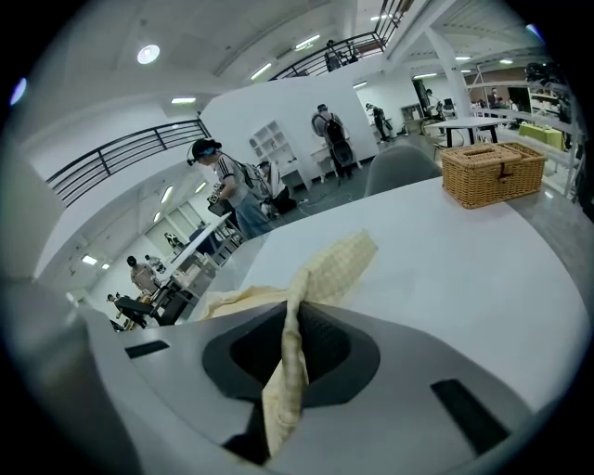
* **point (297, 112) distance to camera (feet):** 8.9
* **estimated depth of point (375, 282) (feet):** 0.7
* **depth reading for point (398, 238) (feet):** 0.8
* **depth reading for point (389, 269) (feet):** 0.7
* **estimated depth of point (366, 172) (feet):** 8.6
* **sensor-to-point (322, 139) distance (feet):** 9.9
* **point (309, 123) z distance from camera (feet):** 9.3
